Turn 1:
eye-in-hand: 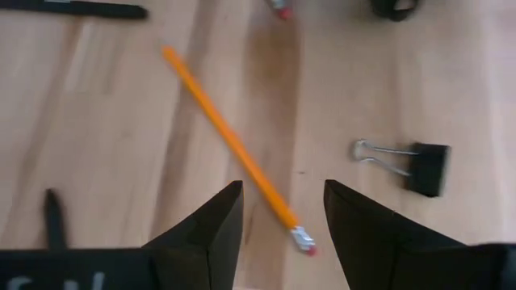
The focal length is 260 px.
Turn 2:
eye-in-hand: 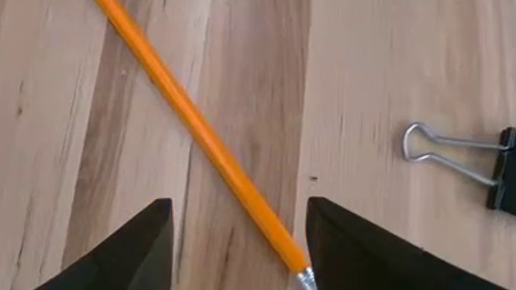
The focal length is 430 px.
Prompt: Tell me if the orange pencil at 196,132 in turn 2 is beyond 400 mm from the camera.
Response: No

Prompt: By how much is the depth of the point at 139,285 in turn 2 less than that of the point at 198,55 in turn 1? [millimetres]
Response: 128 mm

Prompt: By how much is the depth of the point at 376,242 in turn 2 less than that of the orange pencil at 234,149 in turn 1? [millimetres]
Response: 94 mm

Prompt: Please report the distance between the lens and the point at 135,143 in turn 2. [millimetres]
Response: About 171 mm

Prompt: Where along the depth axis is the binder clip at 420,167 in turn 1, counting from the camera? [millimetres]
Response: About 163 mm

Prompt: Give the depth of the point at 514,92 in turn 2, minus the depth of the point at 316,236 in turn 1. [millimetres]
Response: 26 mm

